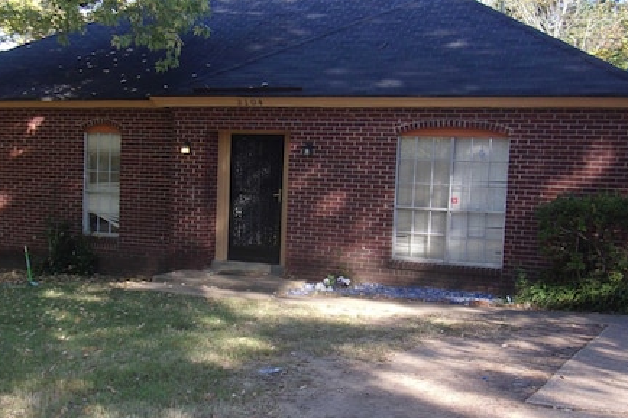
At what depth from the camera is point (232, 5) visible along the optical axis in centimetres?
1632

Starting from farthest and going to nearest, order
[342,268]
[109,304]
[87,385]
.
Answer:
[342,268] → [109,304] → [87,385]

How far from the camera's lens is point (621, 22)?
3371 cm

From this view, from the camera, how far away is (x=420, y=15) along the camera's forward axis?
45.0 feet

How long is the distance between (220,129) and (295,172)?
146 centimetres

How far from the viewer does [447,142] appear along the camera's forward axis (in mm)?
11429

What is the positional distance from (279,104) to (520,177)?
365cm

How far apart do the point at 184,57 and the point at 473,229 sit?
6.30 meters

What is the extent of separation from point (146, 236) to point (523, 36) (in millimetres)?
6887

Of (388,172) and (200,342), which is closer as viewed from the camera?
(200,342)

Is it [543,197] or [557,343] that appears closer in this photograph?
[557,343]

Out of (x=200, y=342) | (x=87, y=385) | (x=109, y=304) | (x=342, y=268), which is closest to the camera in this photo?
(x=87, y=385)

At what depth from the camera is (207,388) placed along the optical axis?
240 inches

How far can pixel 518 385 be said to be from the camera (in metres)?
6.46

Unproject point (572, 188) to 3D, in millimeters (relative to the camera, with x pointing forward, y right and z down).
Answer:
(10826, 3473, -266)

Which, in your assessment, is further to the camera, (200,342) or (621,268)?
(621,268)

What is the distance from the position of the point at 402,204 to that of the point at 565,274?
248cm

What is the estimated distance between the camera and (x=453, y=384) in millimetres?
6450

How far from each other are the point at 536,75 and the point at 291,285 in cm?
455

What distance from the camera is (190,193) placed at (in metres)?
12.6

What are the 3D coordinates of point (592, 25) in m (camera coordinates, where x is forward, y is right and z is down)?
(39.63, 13.56, -8.95)

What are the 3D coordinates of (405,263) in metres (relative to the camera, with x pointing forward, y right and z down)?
(11.62, 1.35, 0.82)

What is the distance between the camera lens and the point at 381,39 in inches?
513
